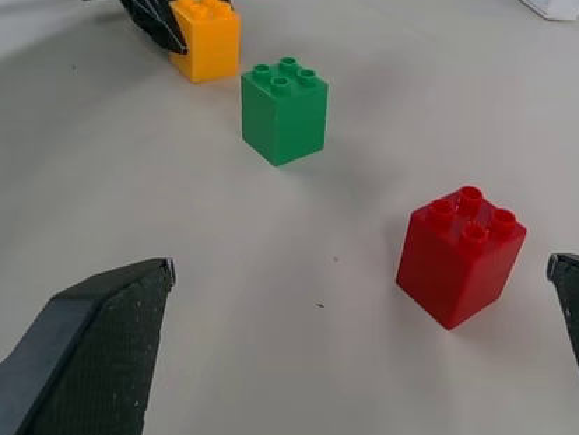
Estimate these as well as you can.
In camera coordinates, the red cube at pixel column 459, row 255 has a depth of 19 cm.
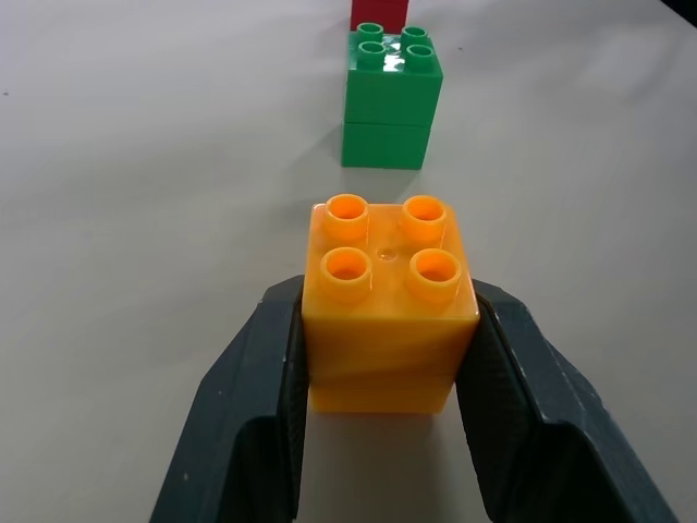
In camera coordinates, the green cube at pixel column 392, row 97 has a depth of 15 cm.
